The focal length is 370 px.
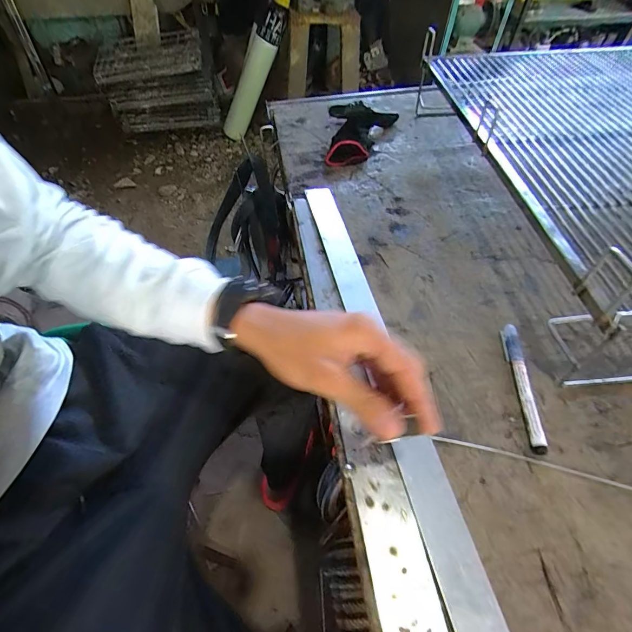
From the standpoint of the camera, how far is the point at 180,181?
210.8 cm

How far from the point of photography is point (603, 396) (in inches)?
14.40

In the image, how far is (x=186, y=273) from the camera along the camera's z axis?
313 millimetres

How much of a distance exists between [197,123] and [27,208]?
2259 millimetres

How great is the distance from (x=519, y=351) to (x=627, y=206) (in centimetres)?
20.7

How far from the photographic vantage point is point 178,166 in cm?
211.8

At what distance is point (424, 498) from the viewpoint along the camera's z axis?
12.12 inches

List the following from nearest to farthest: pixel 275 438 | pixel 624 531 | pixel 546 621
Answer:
pixel 546 621, pixel 624 531, pixel 275 438

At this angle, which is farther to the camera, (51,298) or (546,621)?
(51,298)

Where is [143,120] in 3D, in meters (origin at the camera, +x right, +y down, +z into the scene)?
(-1.034, -1.171, 2.194)

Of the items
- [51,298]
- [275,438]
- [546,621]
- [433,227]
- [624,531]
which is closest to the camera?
[546,621]

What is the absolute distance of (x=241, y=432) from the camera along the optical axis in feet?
3.657

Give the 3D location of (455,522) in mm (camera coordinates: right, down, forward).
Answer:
(114, 170, 300)

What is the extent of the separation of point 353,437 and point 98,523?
254mm

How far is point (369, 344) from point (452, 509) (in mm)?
166

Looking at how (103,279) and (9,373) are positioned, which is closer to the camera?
(103,279)

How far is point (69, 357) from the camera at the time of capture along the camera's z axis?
16.72 inches

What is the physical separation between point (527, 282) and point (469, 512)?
0.297m

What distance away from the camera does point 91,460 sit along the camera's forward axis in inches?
14.60

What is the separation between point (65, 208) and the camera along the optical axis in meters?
0.333

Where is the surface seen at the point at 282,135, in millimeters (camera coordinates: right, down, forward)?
(-63, -343, 694)

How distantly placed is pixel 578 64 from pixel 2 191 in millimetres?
913
